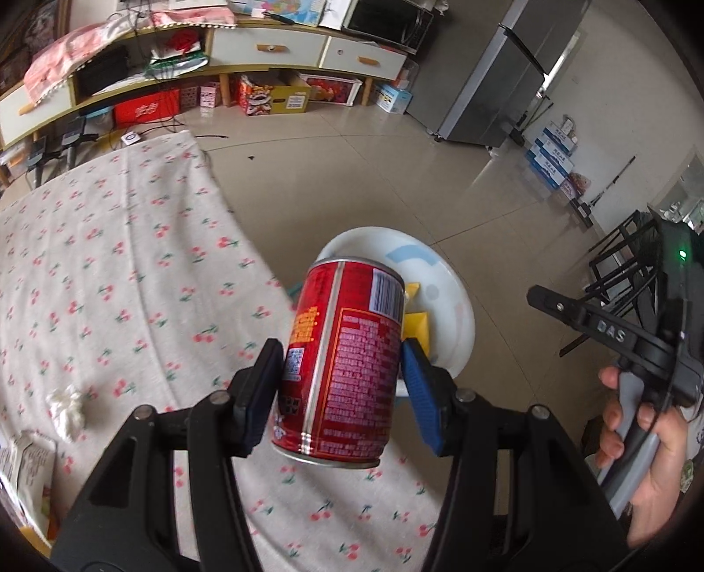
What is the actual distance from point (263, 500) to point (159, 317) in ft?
0.49

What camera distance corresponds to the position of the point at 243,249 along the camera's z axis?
0.755 ft

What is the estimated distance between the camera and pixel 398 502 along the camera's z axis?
0.489 feet

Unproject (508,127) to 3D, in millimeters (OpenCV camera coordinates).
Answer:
(1232, -1092, 1483)

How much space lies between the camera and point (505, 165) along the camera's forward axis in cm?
164.0

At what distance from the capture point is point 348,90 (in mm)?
1154

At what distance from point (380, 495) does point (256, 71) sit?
1.32 m

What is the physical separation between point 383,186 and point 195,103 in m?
0.88

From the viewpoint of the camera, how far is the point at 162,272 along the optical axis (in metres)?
0.19

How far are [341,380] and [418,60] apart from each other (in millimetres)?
1711

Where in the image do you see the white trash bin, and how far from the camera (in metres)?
[458,304], 0.301 metres

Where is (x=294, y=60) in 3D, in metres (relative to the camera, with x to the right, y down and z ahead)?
(-0.193, -0.899, 0.846)

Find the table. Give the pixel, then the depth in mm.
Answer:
(110,273), 169 mm

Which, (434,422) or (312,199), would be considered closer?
(434,422)

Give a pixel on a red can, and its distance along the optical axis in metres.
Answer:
(341, 365), 0.087 metres

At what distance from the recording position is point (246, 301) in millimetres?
205

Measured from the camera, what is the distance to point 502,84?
3.359ft

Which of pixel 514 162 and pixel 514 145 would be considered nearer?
pixel 514 162

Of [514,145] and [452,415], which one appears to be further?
[514,145]

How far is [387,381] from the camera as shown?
0.301 ft

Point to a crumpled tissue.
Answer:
[66,407]
